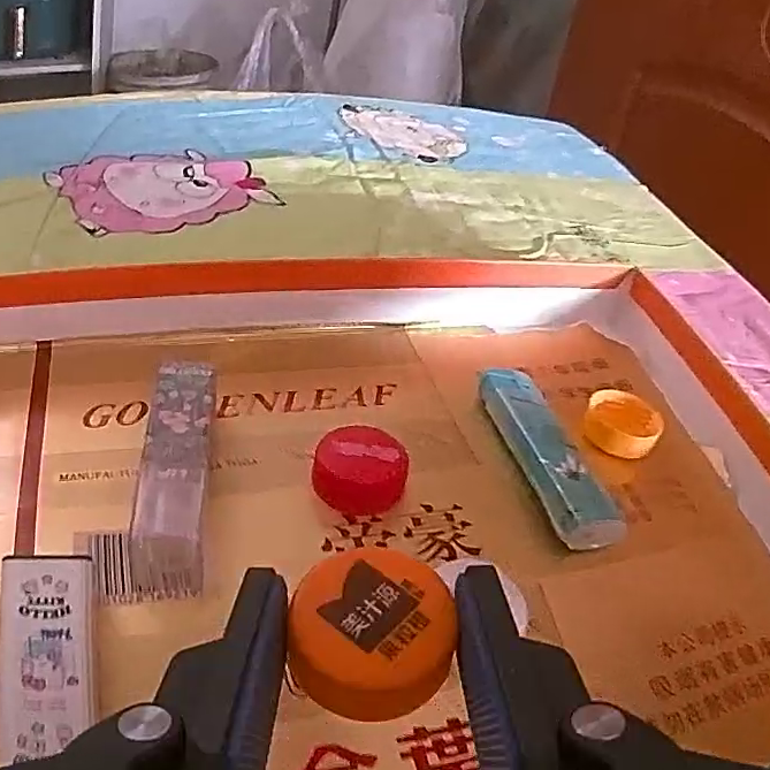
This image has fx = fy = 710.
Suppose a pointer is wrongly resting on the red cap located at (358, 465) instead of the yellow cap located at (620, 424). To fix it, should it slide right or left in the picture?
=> Right
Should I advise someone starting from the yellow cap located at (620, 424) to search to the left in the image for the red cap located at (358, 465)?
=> Yes
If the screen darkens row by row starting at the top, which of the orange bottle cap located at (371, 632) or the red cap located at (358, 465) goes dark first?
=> The red cap
